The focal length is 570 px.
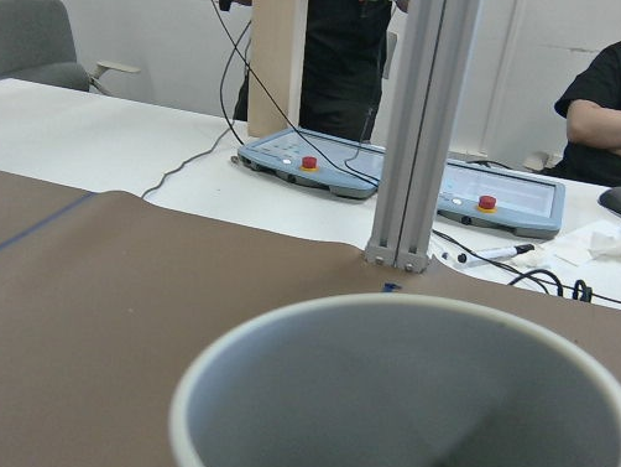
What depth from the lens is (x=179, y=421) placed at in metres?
0.14

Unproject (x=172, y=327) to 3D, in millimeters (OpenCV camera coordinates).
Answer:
(-123, 84, 511)

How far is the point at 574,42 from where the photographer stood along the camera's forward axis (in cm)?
218.3

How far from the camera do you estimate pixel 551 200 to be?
1030 mm

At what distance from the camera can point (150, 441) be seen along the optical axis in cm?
39.8

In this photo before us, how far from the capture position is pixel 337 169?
107.3 cm

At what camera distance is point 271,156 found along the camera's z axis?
1.11m

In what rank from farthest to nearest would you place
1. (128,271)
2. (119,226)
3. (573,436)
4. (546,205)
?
(546,205), (119,226), (128,271), (573,436)

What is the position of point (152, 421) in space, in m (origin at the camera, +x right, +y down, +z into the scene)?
(-0.114, 0.136, 0.414)

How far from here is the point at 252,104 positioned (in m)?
1.27

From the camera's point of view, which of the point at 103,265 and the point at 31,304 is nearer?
the point at 31,304

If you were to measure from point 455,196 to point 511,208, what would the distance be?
0.10m

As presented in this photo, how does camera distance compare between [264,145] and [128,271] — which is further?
[264,145]

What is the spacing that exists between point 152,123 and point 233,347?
1250mm

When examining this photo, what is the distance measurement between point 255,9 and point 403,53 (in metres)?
0.75

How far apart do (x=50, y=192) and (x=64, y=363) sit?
340 mm

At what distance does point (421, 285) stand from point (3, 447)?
0.40 m

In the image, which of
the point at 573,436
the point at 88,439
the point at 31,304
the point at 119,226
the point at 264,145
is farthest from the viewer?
the point at 264,145

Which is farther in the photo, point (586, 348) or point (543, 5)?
point (543, 5)

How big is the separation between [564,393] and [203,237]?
54.0cm

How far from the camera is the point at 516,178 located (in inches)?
43.54

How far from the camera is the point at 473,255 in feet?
2.82

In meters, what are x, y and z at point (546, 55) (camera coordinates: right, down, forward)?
(0.923, -0.698, 2.225)
